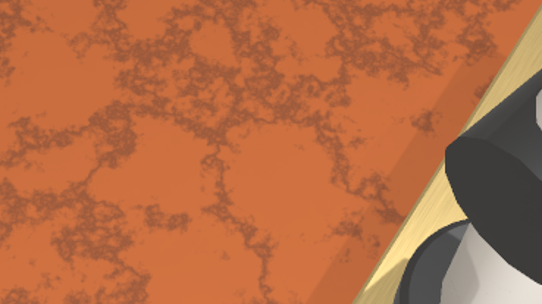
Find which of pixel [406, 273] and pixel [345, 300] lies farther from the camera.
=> pixel [345, 300]
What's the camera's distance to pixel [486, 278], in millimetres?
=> 564 mm
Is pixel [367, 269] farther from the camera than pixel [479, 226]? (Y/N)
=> Y
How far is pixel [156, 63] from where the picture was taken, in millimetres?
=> 1562 mm
